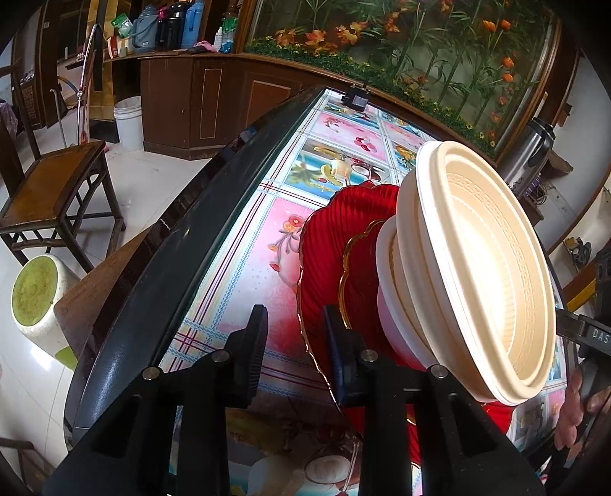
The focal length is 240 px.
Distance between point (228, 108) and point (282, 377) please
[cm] 151.0 centimeters
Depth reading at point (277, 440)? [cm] 8.7 centimeters
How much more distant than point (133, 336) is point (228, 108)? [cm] 112.6 centimeters
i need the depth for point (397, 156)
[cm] 35.6 centimeters
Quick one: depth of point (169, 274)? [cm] 13.2 centimeters
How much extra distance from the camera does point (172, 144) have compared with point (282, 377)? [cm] 119.0 centimeters
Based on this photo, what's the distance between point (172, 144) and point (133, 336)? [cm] 158.8 centimeters
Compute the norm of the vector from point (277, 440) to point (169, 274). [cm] 11.4 centimeters
